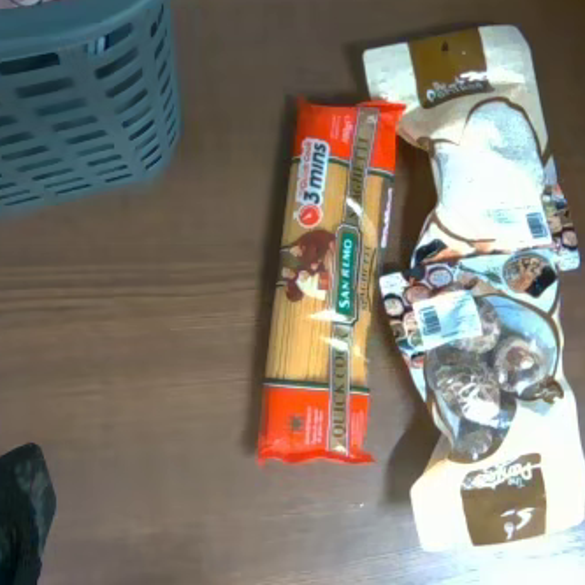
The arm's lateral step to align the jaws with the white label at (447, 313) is 9.0 cm to the right.
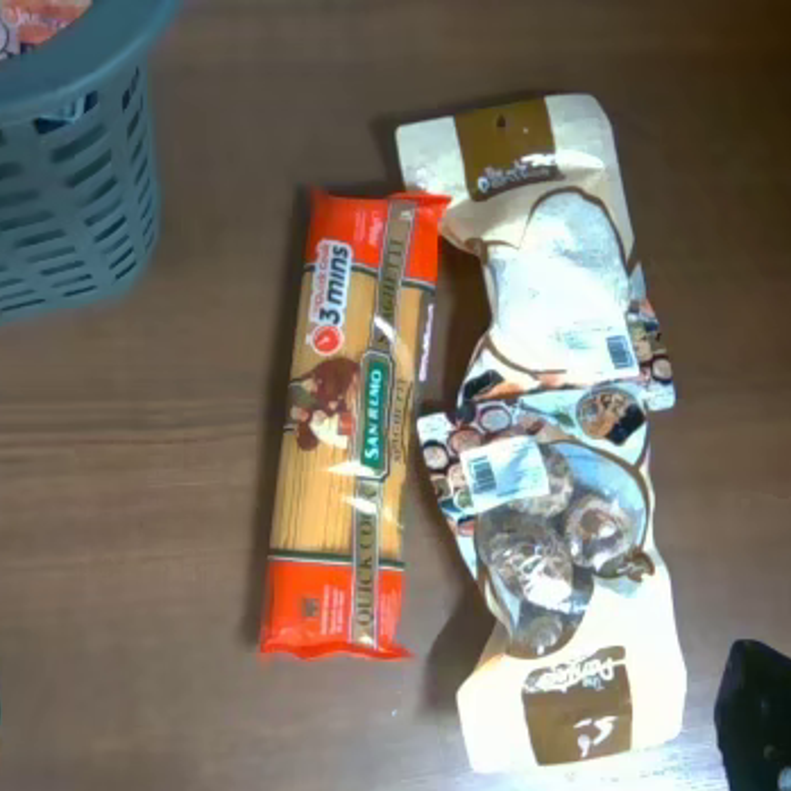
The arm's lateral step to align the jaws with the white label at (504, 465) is 9.0 cm to the right.
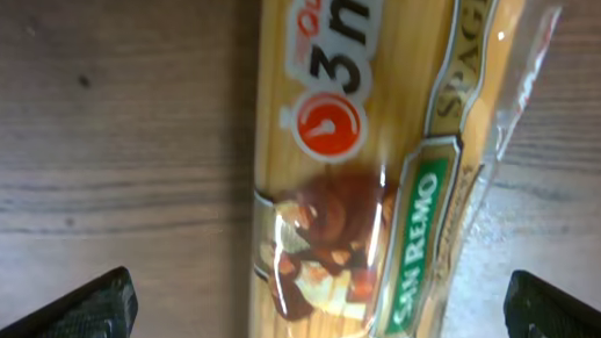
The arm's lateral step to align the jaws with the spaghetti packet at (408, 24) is 2.1 cm to the right.
